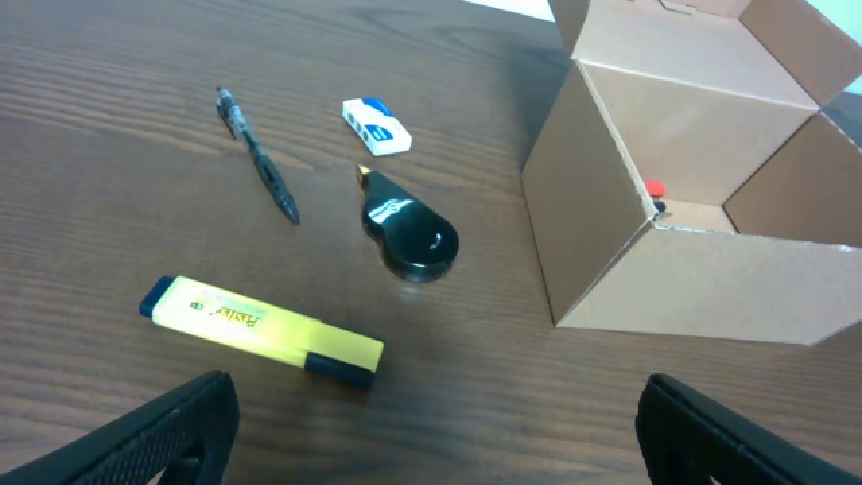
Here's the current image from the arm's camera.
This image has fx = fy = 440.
Centering the claw on the pen located at (229,109) means moving it 0.14 m left and 0.02 m up.
Centering the claw on the eraser located at (381,132) means moving it 0.04 m left and 0.01 m up.
Along the gripper's pointing direction, the pen located at (229,109) lies ahead of the fingertips by 0.25 m.
The lateral offset of the highlighter located at (186,305) from the gripper fingertips is 0.12 m left.
The gripper's remaining advance to be level with the eraser located at (381,132) is 0.25 m.
